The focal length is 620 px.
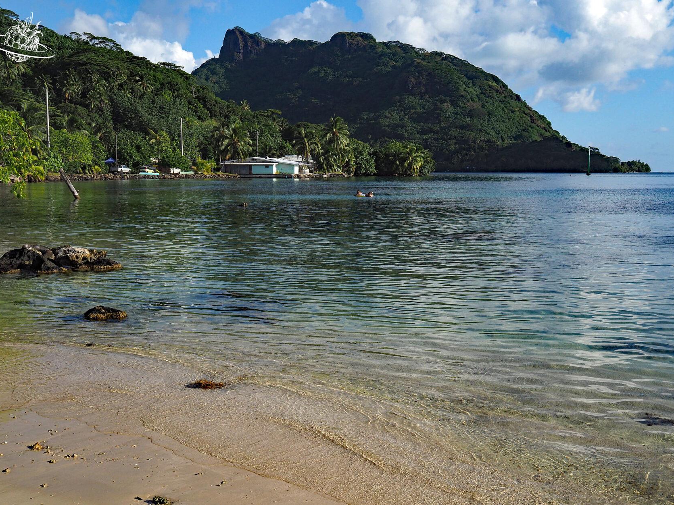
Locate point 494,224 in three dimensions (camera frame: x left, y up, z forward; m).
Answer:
(-9.14, 1.64, 35.64)

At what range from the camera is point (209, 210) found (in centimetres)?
4394

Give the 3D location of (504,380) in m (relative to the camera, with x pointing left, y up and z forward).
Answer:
(-2.23, -1.70, 8.16)

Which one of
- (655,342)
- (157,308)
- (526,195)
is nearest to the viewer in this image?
(655,342)

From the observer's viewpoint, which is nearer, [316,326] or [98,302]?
[316,326]

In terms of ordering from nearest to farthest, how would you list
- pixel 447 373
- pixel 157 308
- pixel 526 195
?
pixel 447 373 < pixel 157 308 < pixel 526 195

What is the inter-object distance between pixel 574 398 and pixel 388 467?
10.3 feet

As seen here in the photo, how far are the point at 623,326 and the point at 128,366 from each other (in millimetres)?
8712

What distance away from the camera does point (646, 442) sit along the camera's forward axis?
20.4 feet

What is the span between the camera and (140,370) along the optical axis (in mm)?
8432

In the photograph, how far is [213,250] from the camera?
75.5ft

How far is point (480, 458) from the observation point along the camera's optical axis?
19.0 feet

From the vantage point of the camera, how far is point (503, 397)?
752 centimetres

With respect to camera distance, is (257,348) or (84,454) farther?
(257,348)

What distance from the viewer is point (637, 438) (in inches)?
249

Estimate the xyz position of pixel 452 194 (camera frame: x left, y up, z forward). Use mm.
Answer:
(-14341, 7242, 76061)

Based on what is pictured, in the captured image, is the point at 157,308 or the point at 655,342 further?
the point at 157,308

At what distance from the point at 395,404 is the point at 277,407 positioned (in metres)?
1.38

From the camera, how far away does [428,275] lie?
17522 millimetres

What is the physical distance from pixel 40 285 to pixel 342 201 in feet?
138

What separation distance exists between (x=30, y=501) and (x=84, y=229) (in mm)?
27563

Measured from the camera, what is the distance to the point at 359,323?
1159cm

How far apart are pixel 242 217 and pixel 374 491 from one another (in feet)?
113
